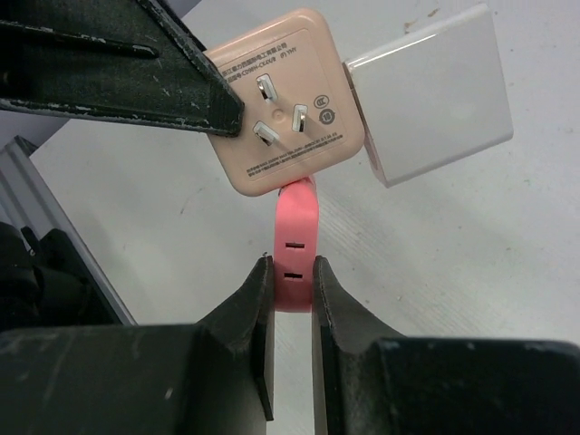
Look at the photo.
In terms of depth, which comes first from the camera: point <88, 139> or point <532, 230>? Point <532, 230> is nearer.
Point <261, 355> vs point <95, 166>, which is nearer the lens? Point <261, 355> is closer to the camera.
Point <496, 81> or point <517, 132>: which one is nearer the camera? Closer: point <496, 81>
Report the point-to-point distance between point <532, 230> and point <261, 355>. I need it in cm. Looks like 32.5 cm.
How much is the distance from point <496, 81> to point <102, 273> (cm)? It comes to 42.6 cm.
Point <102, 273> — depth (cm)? Its depth is about 41.3 cm.
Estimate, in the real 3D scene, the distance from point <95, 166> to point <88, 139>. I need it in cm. About 5.2 cm apart.
